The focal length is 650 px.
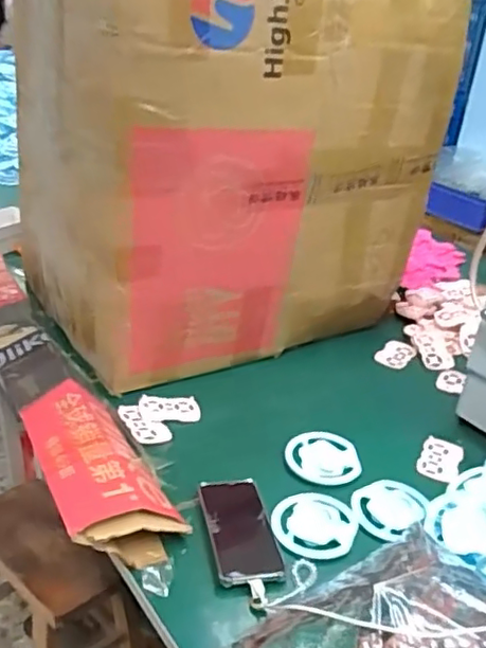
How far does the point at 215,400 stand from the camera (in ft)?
3.278

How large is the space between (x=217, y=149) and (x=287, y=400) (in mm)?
383

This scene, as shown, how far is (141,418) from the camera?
0.928m

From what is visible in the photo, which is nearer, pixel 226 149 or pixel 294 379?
pixel 226 149

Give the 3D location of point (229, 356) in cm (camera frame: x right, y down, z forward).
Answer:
(-2.3, 5.5, 107.4)

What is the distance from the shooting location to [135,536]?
71.0cm

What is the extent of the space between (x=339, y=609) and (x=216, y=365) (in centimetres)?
54.6

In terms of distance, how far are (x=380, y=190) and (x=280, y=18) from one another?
0.318 m

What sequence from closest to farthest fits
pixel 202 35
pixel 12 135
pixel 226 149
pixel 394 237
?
pixel 202 35, pixel 226 149, pixel 394 237, pixel 12 135

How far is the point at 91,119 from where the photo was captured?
2.774ft

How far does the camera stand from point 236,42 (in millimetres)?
829

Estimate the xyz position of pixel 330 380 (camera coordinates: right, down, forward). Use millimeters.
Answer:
(144, 94, 1064)

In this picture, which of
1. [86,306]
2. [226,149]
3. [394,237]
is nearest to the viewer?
[226,149]

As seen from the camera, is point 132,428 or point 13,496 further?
point 13,496

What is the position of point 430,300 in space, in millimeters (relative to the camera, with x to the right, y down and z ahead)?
(388, -47, 1358)

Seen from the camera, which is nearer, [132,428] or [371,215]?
[132,428]

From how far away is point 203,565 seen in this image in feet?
2.367

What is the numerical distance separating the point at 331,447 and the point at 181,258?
0.340m

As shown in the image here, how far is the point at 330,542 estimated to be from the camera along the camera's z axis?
0.755 m

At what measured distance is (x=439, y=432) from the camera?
100.1 centimetres

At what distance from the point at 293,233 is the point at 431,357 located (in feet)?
1.239

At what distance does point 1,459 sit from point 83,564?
3.138ft

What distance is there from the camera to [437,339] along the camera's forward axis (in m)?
1.231
